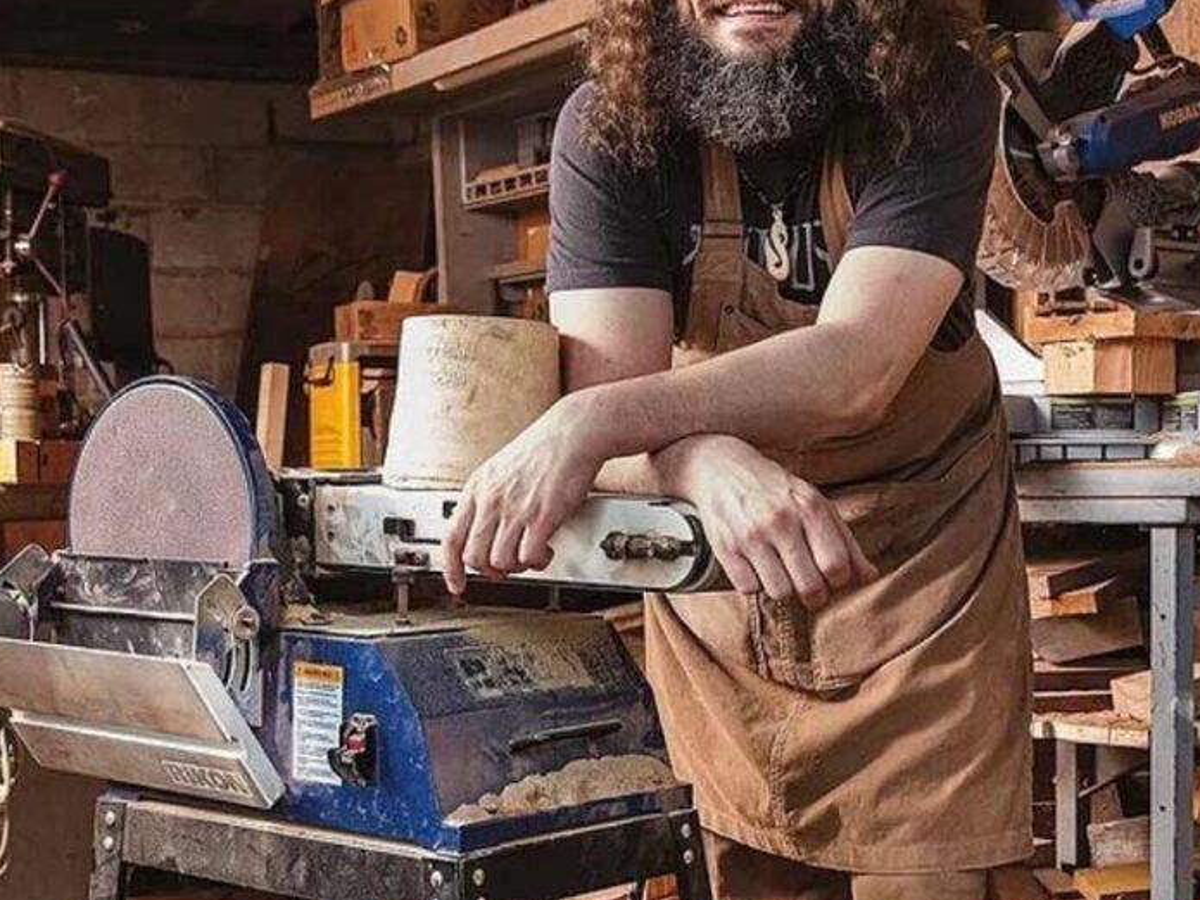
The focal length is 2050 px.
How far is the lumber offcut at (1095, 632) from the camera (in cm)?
289.3
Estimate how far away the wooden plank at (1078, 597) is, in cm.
286.3
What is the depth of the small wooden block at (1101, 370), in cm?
256.4
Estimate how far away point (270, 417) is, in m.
4.867
